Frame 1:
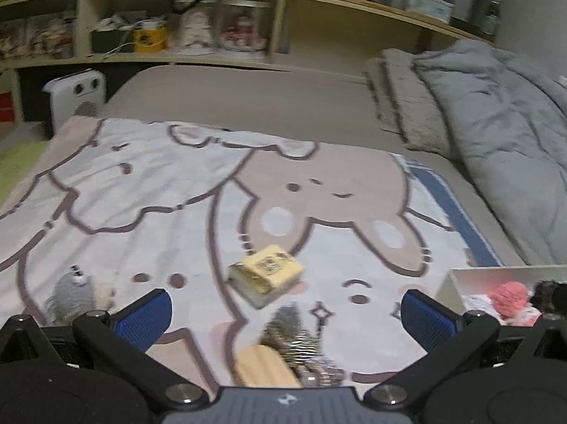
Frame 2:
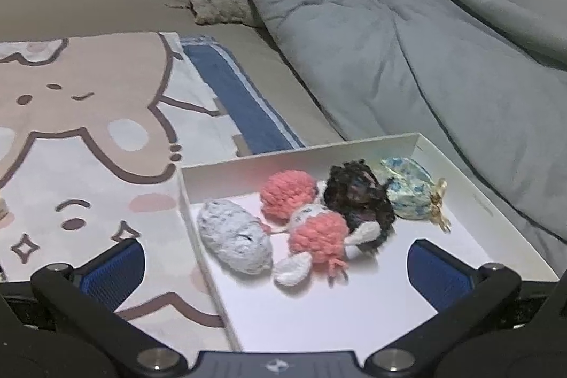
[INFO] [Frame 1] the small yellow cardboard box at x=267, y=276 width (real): 3.0 inches
